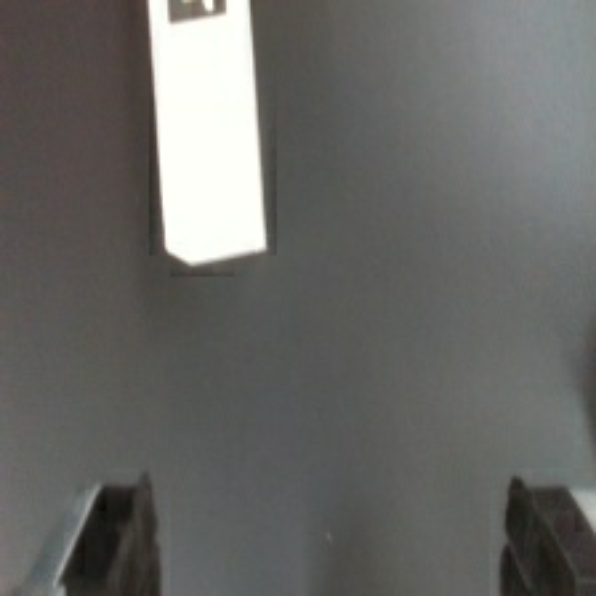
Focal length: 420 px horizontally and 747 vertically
The point at (304, 86) appears at a camera distance of 0.167 m.
The point at (560, 121) lies at roughly 0.168 m from the camera.
Relative to the camera, the point at (126, 251) sits at a depth of 0.166 m.
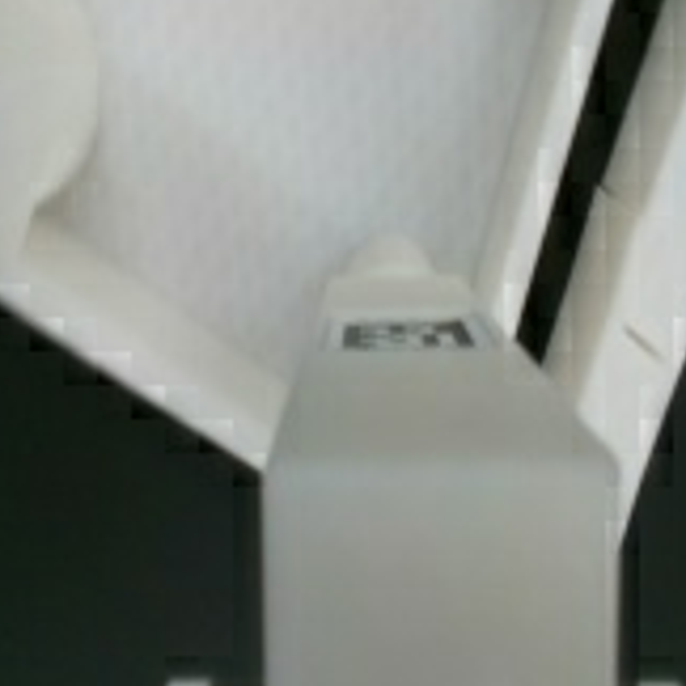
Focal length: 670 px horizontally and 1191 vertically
The point at (247, 514) appears at a camera distance of 0.205 m.
The point at (103, 353) lies at roughly 0.170 m from the camera.
Relative to the camera, the point at (116, 501) sits at a depth of 0.205 m.
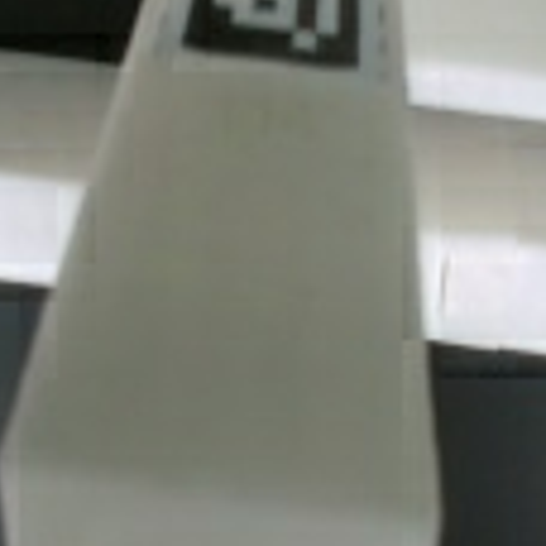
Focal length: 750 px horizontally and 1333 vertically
The point at (170, 141) appears at a camera distance of 0.074 m.
The point at (337, 208) lies at roughly 0.069 m from the camera.
Relative to the camera, the point at (414, 237) sits at a depth of 0.067 m.
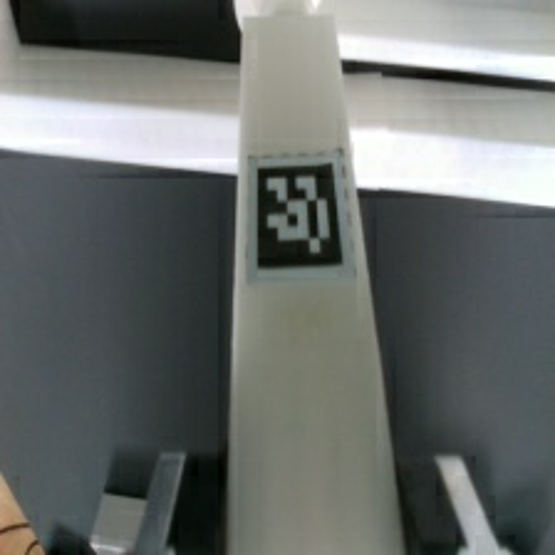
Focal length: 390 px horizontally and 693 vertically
The point at (509, 209) appears at a camera distance of 0.245 m.
The point at (469, 87) lies at roughly 0.207 m from the camera.
Relative to the camera, the point at (370, 209) sits at a depth of 0.252 m.
